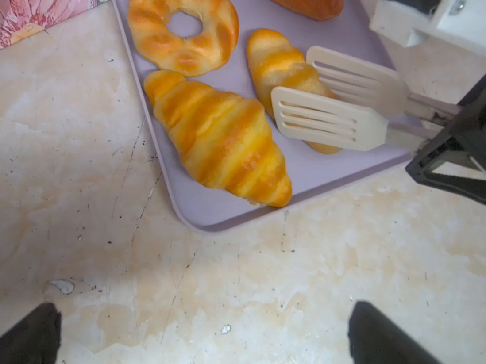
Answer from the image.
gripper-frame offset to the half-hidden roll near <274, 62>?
67 millimeters to the right, 34 millimeters up, 213 millimeters forward

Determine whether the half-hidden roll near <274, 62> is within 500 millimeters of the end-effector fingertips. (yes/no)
yes

